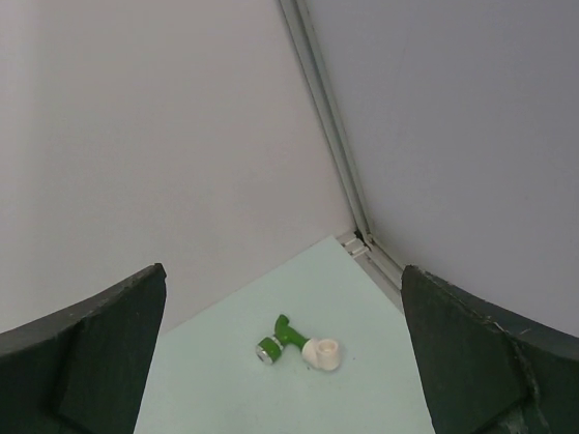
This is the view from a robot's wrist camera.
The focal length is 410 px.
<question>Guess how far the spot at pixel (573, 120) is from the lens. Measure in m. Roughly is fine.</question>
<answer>0.27</answer>
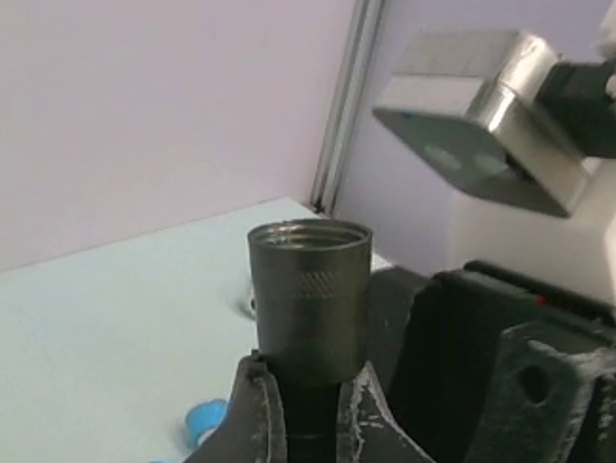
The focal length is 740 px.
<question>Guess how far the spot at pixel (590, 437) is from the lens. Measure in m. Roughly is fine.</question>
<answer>0.15</answer>
